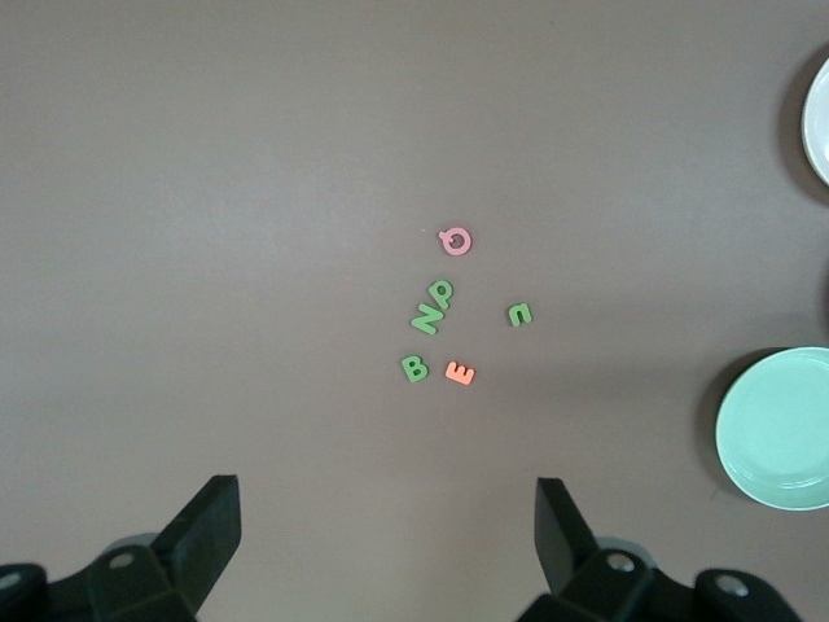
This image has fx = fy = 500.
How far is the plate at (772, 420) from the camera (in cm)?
60.9
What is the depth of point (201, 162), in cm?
61.0
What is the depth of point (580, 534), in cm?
11.6
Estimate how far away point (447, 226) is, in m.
0.604
